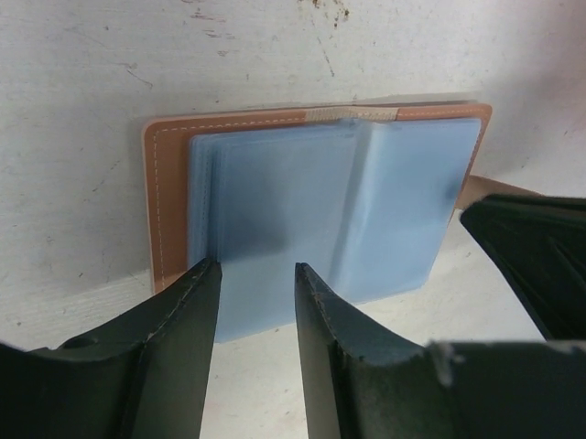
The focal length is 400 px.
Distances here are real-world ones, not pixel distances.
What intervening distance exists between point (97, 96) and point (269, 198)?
0.217 feet

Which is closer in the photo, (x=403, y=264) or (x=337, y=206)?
(x=337, y=206)

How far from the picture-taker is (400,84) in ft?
0.547

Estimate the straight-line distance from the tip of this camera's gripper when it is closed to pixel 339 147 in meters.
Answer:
0.056

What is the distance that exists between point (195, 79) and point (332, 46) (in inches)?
2.02

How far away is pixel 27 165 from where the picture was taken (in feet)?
0.360

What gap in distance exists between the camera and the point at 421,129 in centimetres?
16.8

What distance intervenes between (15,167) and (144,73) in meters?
0.046

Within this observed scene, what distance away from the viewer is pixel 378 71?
158 mm

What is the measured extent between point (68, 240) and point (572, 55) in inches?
10.16

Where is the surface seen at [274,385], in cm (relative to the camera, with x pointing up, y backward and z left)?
(-10.1, -23.8, 1.1)

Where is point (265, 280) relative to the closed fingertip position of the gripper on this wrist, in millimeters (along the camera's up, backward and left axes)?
(-7, -19, -2)

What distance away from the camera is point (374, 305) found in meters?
0.248

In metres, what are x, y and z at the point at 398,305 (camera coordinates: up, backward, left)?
(-0.057, -0.264, -0.069)

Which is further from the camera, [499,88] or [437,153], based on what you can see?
[499,88]

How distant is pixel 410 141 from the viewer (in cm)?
16.8

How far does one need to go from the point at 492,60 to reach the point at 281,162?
119 millimetres

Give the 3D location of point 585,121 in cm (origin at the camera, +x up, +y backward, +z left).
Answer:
(6.2, -26.1, -18.5)

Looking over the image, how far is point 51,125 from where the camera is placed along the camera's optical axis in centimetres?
10.8

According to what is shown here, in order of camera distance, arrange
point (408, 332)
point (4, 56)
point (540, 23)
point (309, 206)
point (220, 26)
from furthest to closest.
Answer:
1. point (408, 332)
2. point (540, 23)
3. point (309, 206)
4. point (220, 26)
5. point (4, 56)

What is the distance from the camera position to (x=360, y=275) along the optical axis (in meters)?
0.197

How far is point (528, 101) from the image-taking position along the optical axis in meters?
0.219

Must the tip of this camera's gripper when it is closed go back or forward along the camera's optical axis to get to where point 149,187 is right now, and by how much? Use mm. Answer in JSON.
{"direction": "back", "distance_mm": 20}

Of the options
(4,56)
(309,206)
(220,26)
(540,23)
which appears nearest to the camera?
(4,56)

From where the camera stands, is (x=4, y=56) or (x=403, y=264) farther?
(x=403, y=264)

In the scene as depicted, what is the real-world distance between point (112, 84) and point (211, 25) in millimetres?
34

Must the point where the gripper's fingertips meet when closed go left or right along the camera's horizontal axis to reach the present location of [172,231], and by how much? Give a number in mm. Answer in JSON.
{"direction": "left", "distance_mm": 29}
